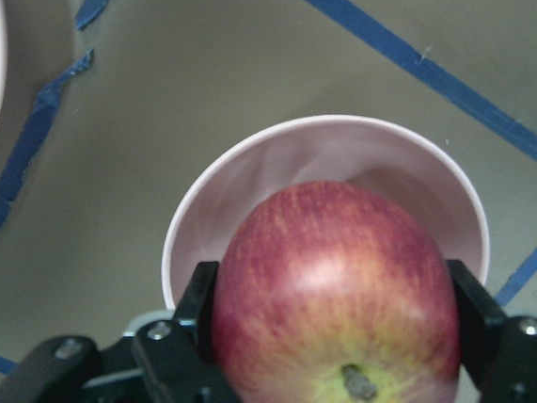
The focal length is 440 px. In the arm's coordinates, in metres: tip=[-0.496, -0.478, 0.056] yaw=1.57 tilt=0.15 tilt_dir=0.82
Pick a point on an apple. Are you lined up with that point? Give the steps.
Apple: pixel (336, 311)
Where the gripper would land: (328, 282)
Offset right in the image ~ -0.005 m
Offset up in the image ~ 0.022 m, after correcting for the viewing angle (in raw pixels, the point is below the landing spot)
Image right, in the arm's axes = (cos(yaw), sin(yaw)) = (cos(1.57), sin(1.57)) = (0.001, 1.000)
Image up, in the arm's axes = (-sin(yaw), cos(yaw)) = (-1.000, 0.001)
Move = offset right * image right + offset up * image up = -0.005 * (0.001, 1.000) + 0.022 * (-1.000, 0.001) = (-0.022, -0.005) m
Goal = tip + move = (-0.496, -0.478) + (-0.022, -0.005) = (-0.518, -0.483) m
Length of the move = sqrt((-0.022)**2 + (-0.005)**2) = 0.023 m
Lined up (within 0.02 m)? 0.023 >= 0.02, so no
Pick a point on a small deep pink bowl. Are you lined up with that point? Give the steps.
Small deep pink bowl: pixel (373, 153)
Where the gripper would land: (328, 282)
Offset right in the image ~ 0.029 m
Offset up in the image ~ 0.034 m
Image right, in the arm's axes = (cos(yaw), sin(yaw)) = (cos(1.57), sin(1.57)) = (0.001, 1.000)
Image up, in the arm's axes = (-sin(yaw), cos(yaw)) = (-1.000, 0.001)
Move = offset right * image right + offset up * image up = 0.029 * (0.001, 1.000) + 0.034 * (-1.000, 0.001) = (-0.034, 0.029) m
Goal = tip + move = (-0.496, -0.478) + (-0.034, 0.029) = (-0.530, -0.449) m
Length of the move = sqrt((-0.034)**2 + 0.029**2) = 0.045 m
Lined up (within 0.02 m)? 0.045 >= 0.02, so no
